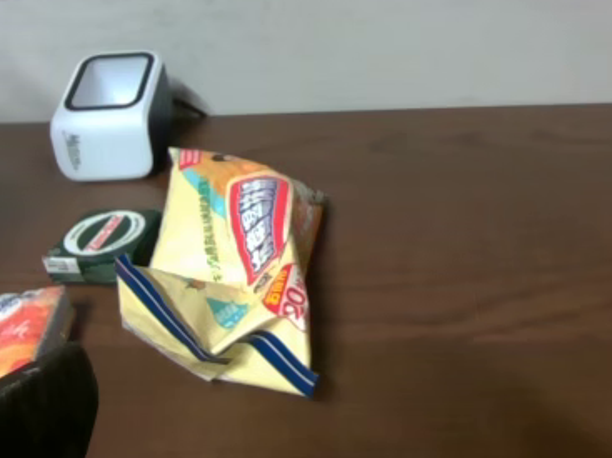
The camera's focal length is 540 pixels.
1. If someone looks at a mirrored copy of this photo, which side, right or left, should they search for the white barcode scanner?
right
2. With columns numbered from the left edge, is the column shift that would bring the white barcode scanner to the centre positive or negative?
positive
